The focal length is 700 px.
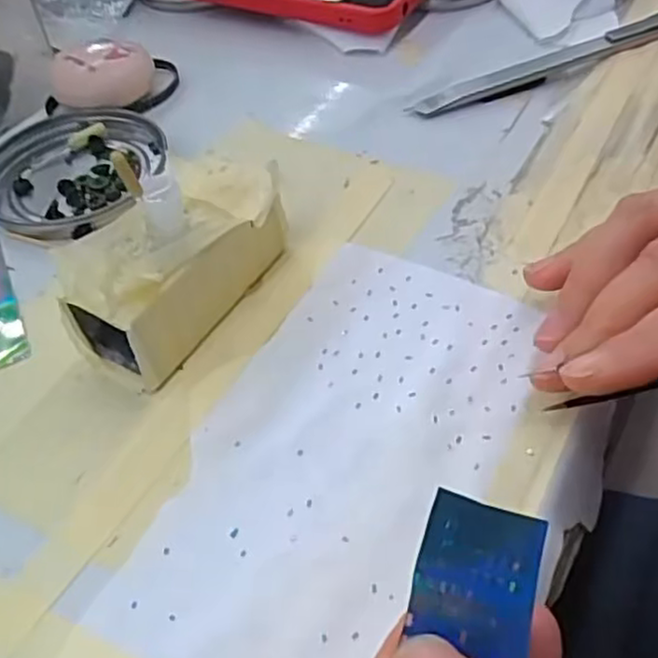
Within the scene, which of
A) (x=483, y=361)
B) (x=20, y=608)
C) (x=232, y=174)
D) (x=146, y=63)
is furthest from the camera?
(x=146, y=63)

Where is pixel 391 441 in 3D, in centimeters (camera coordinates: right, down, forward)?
(1.9, 3.4, 20.7)

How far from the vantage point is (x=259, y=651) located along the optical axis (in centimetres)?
17.1

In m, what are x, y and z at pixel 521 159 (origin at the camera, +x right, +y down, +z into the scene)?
(0.080, -0.070, 0.292)

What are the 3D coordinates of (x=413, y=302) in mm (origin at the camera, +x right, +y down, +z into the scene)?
(29, -9, 244)

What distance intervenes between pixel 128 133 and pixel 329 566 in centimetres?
23.2

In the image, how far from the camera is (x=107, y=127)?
1.081 ft

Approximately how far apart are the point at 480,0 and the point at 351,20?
3.11 inches

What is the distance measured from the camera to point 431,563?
0.452ft

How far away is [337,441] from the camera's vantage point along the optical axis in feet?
0.686

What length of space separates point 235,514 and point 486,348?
3.76 inches

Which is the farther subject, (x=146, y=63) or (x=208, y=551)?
(x=146, y=63)

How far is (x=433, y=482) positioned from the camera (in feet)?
0.647

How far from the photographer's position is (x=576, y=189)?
0.895 ft

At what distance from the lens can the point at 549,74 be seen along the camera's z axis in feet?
1.060

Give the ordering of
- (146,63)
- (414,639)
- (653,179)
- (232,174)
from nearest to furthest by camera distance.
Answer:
(414,639)
(232,174)
(653,179)
(146,63)

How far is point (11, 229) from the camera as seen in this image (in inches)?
11.28

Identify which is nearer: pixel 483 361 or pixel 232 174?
pixel 483 361

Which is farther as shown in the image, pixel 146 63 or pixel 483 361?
pixel 146 63

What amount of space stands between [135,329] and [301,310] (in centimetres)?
6.1

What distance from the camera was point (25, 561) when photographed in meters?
0.194

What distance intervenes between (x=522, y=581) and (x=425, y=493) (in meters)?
0.054

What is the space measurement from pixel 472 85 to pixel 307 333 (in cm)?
15.7
